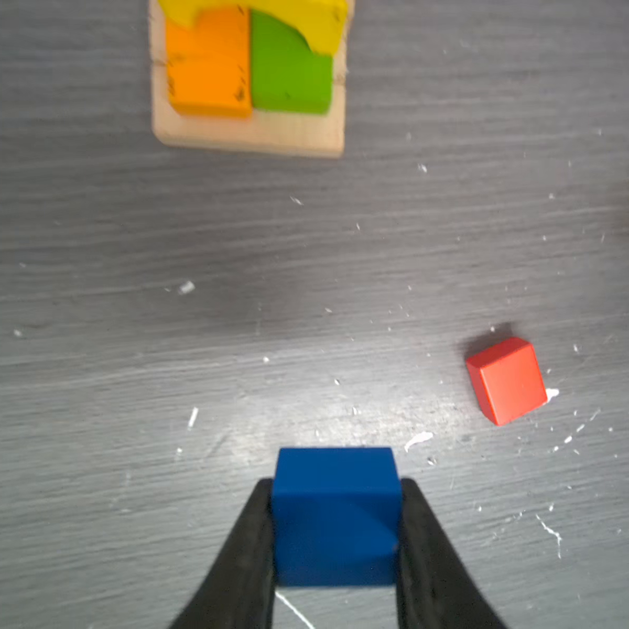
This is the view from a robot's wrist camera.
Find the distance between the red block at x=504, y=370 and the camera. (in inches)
~6.6in
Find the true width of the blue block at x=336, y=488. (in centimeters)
~2.7cm
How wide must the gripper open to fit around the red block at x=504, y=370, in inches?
~1.2in
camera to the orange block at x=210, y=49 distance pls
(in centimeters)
~11.9cm
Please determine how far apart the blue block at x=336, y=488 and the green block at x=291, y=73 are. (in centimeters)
~12.4cm
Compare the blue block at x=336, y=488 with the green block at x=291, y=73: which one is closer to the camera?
the blue block
